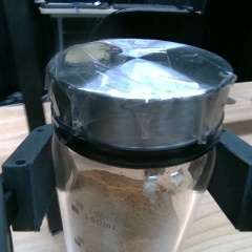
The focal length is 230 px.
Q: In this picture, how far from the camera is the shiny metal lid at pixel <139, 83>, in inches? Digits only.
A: 2.5
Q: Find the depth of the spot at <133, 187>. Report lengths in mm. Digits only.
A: 68
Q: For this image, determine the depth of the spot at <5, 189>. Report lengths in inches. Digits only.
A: 2.7
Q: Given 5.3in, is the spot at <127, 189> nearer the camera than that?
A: yes
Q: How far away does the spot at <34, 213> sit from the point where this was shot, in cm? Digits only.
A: 7.1
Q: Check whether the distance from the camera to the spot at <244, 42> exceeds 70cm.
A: yes
